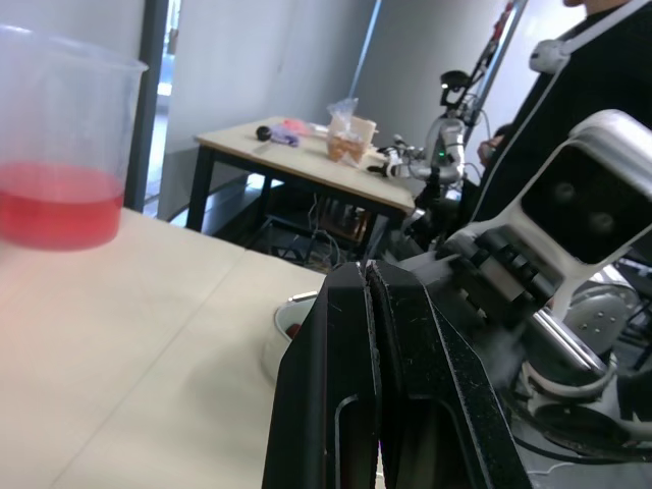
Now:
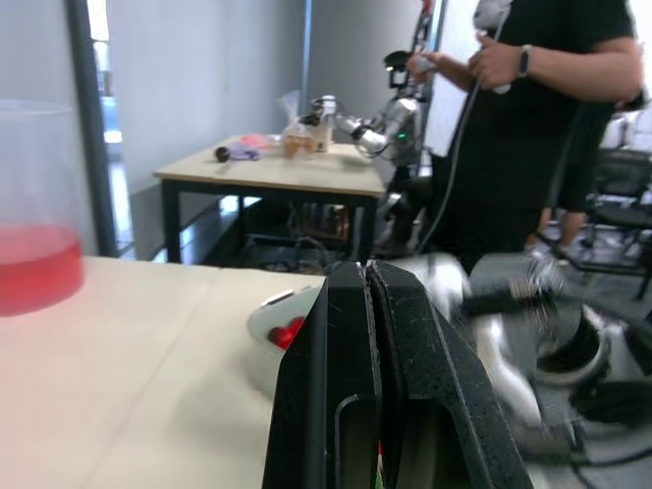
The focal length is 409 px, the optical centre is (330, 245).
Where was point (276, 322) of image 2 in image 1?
[297, 319]
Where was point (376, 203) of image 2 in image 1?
[403, 217]
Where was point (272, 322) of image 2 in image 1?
[293, 318]
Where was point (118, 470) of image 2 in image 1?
[129, 425]
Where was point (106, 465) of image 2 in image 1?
[118, 418]
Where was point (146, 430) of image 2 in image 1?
[158, 393]
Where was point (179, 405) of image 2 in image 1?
[192, 377]
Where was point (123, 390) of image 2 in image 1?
[141, 349]
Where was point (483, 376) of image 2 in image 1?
on the gripper
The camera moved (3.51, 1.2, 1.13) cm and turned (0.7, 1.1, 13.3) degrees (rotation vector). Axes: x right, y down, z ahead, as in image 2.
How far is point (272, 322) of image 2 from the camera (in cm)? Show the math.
Match in image 1: (293, 318)
Lens distortion: small
Without the rotation = (293, 318) rotated by (-0.7, -1.1, -13.3) degrees = (303, 331)
Shift in x = 303 - 272 = 31 px
Pixels from centre = 303 - 330 = -27 px
Depth = (focal length * move right - pixels from centre * move ahead) / shift = (409 * 3.51 - (-27) * 1.13) / 31 = (1435.59 - (-30.51)) / 31 = 1466.1 / 31 = 47.3 cm
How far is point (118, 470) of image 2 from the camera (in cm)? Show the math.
Match in image 1: (129, 425)
Lens distortion: small
Without the rotation = (129, 425) rotated by (-0.7, -1.1, -13.3) degrees = (166, 476)
Shift in x = 166 - 118 = 48 px
Pixels from centre = 166 - 330 = -164 px
Depth = (focal length * move right - pixels from centre * move ahead) / shift = (409 * 3.51 - (-164) * 1.13) / 48 = (1435.59 - (-185.32)) / 48 = 1620.91 / 48 = 33.8 cm
